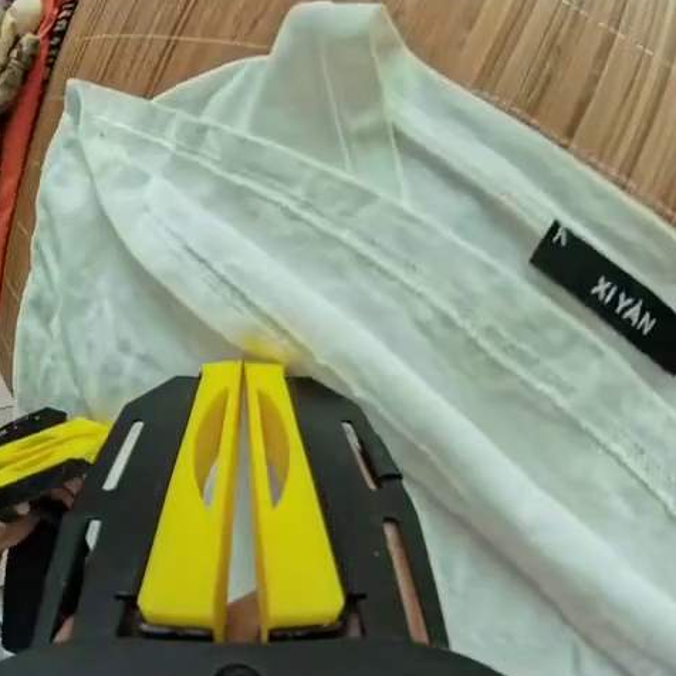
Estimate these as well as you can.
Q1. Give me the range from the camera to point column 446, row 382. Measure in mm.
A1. 124 millimeters

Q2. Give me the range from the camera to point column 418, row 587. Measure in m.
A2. 0.063 meters

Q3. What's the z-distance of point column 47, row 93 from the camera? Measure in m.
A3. 0.297 meters

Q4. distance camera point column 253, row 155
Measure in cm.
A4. 15.2 centimeters

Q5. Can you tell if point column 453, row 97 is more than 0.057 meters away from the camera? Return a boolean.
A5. True

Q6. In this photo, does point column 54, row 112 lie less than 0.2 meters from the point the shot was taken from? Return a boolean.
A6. False

